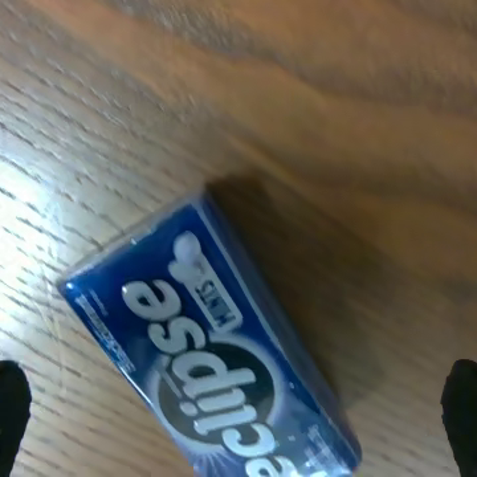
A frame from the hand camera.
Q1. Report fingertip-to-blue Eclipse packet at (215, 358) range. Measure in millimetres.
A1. 9

